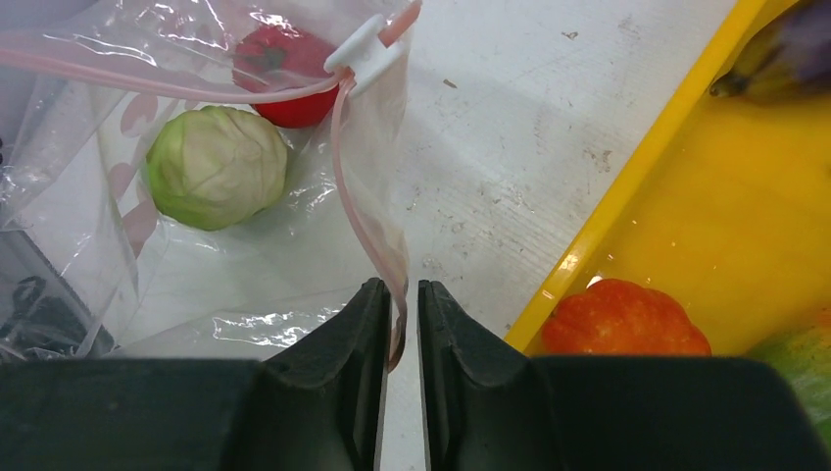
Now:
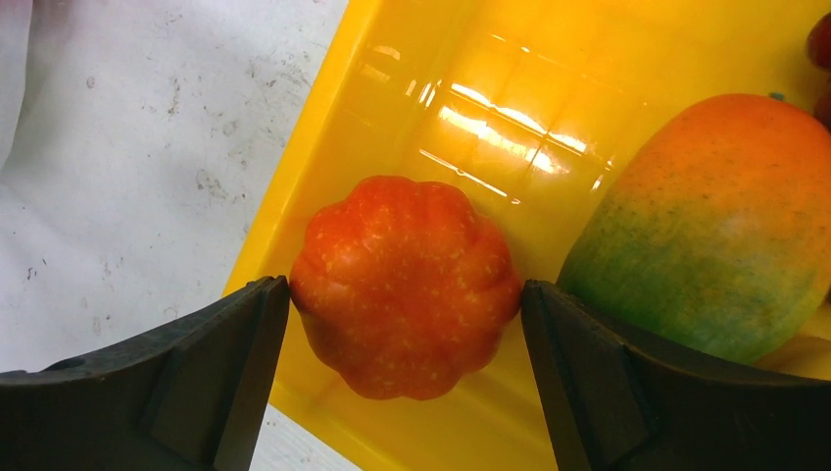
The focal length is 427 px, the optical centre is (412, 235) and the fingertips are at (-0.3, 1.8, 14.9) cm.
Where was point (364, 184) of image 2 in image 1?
[614, 283]
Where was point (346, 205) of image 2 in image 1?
[604, 295]
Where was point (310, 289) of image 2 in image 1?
[587, 348]
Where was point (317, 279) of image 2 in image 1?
[593, 341]
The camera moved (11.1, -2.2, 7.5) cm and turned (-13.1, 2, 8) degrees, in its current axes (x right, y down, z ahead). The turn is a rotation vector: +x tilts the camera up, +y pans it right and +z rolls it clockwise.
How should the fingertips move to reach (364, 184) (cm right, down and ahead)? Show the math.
In image 1: (614, 283)
Lens distortion: small
With the camera's turn undone = (614, 283) rotated by (13.1, -2, -8) degrees = (595, 158)
Shift in x = 595 - 364 = 231 px
Pixels from centre = 595 - 412 = 183 px
Depth = (focal length · move right - pixels from centre · move ahead) / shift = (427 · 11.1 - 183 · 7.5) / 231 = (4739.7 - 1372.5) / 231 = 3367.2 / 231 = 14.6 cm
Right of the camera = (x - centre x) · depth / focal length = (364 - 412) · 14.6 / 427 = -1.6 cm
Down from the camera = (y - centre y) · depth / focal length = (184 - 235) · 14.6 / 427 = -1.7 cm
From the fingertips = (right, down, depth) - fingertips = (-1.6, -1.7, 14.6) - (-0.3, 1.8, 14.9) = (-1.3, -3.5, -0.3) cm
Between the fingers? no
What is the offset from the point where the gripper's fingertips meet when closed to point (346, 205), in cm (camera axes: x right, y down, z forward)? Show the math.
In image 1: (604, 295)
Lens distortion: small
With the camera's turn undone = (604, 295) rotated by (13.1, -2, -8) degrees = (586, 171)
Shift in x = 586 - 346 = 240 px
Pixels from centre = 586 - 412 = 174 px
Depth = (focal length · move right - pixels from centre · move ahead) / shift = (427 · 11.1 - 174 · 7.5) / 240 = (4739.7 - 1305) / 240 = 3434.7 / 240 = 14.3 cm
Right of the camera = (x - centre x) · depth / focal length = (346 - 412) · 14.3 / 427 = -2.2 cm
Down from the camera = (y - centre y) · depth / focal length = (205 - 235) · 14.3 / 427 = -1.0 cm
From the fingertips = (right, down, depth) - fingertips = (-2.2, -1.0, 14.3) - (-0.3, 1.8, 14.9) = (-1.9, -2.8, -0.6) cm
Between the fingers? no
